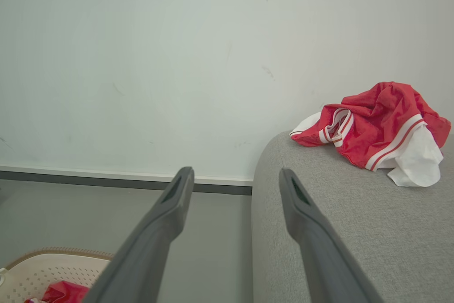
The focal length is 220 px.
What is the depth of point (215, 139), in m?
0.68
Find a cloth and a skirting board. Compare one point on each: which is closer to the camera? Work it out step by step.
Cloth: pixel (370, 124), depth: about 34.0 cm
Skirting board: pixel (209, 184), depth: about 77.4 cm
Compare the depths: 34.0 < 77.4
Answer: cloth
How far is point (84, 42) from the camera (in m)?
0.55
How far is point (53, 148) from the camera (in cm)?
72.7
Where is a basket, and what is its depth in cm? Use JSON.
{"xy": [49, 265], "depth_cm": 42.4}
